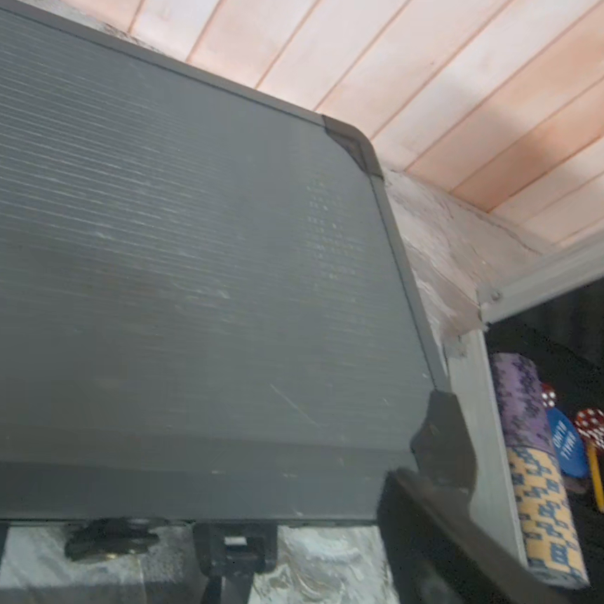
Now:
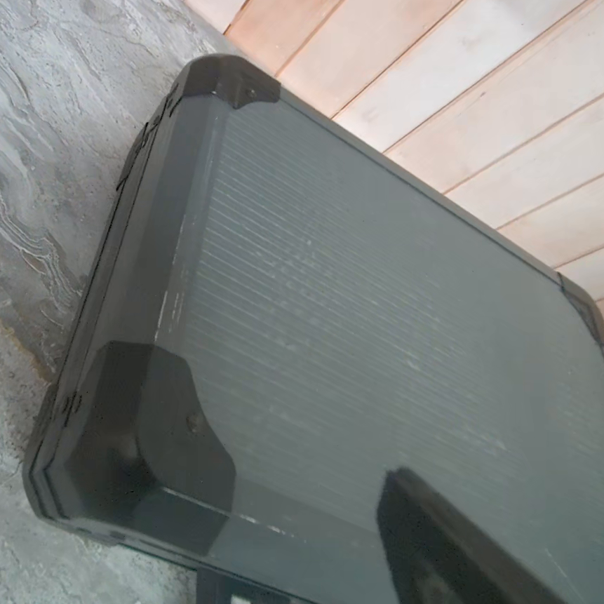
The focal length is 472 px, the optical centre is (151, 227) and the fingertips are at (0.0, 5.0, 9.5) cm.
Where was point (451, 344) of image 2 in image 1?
[162, 205]
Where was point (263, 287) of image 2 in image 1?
out of view
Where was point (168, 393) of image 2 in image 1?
out of view
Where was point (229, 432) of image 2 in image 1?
out of view
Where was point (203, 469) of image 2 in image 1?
out of view
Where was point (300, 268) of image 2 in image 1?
out of view
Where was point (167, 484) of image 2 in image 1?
out of view
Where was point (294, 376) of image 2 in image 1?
out of view
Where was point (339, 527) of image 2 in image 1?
out of view
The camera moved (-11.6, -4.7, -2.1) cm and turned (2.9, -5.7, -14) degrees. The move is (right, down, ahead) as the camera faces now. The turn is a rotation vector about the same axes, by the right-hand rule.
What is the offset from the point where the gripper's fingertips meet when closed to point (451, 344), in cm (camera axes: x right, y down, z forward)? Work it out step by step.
Same point in image 1: (162, 205)
Lens distortion: small
With the camera's turn undone = (162, 205) rotated by (-2.9, 5.7, 14) degrees = (211, 238)
Disparity in x = 211 − 451 = -240 px
Pixels from centre = 211 − 151 = 60 px
Depth = (focal length × move right − pixels from centre × move ahead) / disparity = (472 × (-11.6) − 60 × (-2.1)) / (-240) = (-5475.2 − (-126)) / (-240) = -5349.2 / (-240) = 22.3 cm
Right of the camera ≈ 14.2 cm
Down from the camera ≈ 5.2 cm
From the fingertips = (right, down, depth) − fingertips = (14.2, 5.2, 22.3) − (0.0, 5.0, 9.5) = (14.2, 0.2, 12.8) cm
Would the fingertips close on that exact spot? no
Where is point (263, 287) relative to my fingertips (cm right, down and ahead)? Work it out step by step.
Same point in image 1: out of view, so can't triangulate
Depth ≈ 18.5 cm
Right of the camera ≈ 4.4 cm
Down from the camera ≈ 2.2 cm
From the fingertips = (right, down, depth) − fingertips = (4.4, 2.2, 18.5) − (0.0, 5.0, 9.5) = (4.4, -2.8, 9.0) cm
Would the fingertips close on that exact spot? no
